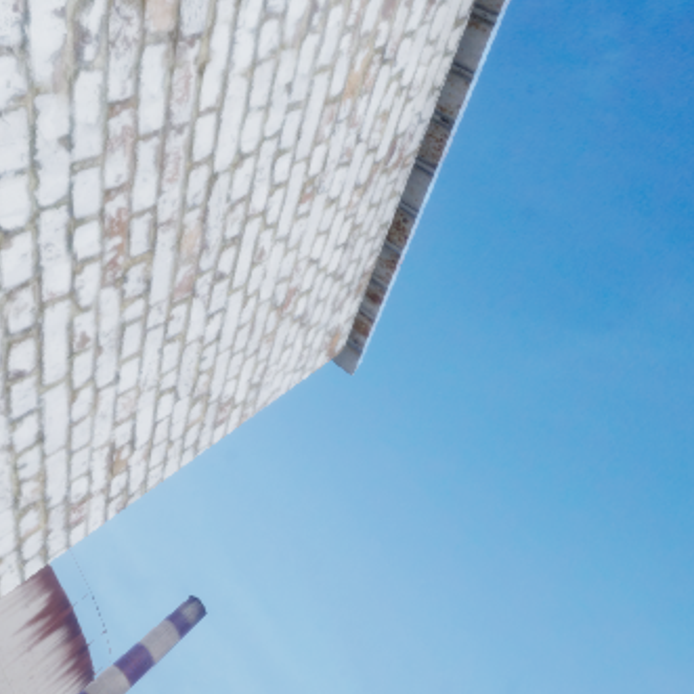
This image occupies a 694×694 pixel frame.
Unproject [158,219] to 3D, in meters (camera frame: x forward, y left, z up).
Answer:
(4.87, 1.41, 0.96)

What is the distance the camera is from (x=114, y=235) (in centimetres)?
460

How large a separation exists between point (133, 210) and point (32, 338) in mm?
1129

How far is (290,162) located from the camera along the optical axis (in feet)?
19.2

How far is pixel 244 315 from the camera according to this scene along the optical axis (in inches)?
272

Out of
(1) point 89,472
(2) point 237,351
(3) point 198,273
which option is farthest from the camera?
(2) point 237,351

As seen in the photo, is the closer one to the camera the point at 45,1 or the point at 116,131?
the point at 45,1

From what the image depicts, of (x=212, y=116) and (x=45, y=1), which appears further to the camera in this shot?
(x=212, y=116)

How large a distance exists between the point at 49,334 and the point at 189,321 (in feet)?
5.19

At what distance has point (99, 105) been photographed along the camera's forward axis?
12.5 feet

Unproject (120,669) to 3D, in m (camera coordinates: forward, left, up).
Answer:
(77.40, 26.00, -36.36)

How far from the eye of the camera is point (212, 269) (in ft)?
19.3

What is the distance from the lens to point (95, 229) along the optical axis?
4415 millimetres

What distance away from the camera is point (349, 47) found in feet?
18.0

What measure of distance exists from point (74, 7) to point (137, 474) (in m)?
5.03

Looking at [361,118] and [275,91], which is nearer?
[275,91]

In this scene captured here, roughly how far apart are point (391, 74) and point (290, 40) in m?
1.74

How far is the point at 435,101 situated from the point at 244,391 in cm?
404

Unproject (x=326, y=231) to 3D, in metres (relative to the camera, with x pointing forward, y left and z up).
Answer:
(7.25, 0.25, 1.28)

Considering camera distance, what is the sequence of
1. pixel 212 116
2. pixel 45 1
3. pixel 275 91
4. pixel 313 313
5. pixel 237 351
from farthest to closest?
pixel 313 313, pixel 237 351, pixel 275 91, pixel 212 116, pixel 45 1

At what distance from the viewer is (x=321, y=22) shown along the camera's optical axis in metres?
4.99

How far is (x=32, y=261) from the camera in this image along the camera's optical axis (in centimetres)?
414

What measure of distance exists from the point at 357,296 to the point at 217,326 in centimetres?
309
